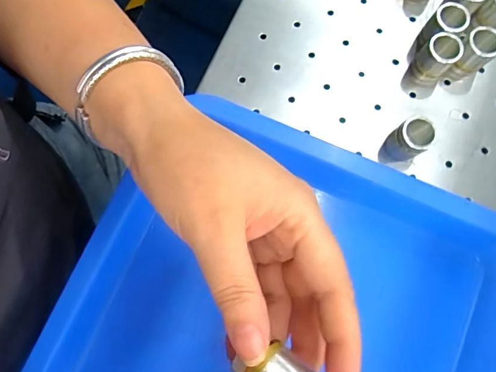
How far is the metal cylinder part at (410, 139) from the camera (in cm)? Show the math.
Opposite edges: (384, 163), (431, 122)
Actual size: about 4.2 cm
Size in the image = sqrt((431 - 384)^2 + (163 - 122)^2) = 62 px
Focal length: about 420 px
Distance = focal length * actual size / size in the image = 420 * 4.2 / 62 = 28.5 cm
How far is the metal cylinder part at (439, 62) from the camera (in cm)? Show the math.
Opposite edges: (457, 35), (414, 83)
Actual size: about 4.5 cm
Size in the image = sqrt((457 - 414)^2 + (83 - 35)^2) = 64 px
Distance = focal length * actual size / size in the image = 420 * 4.5 / 64 = 29.5 cm
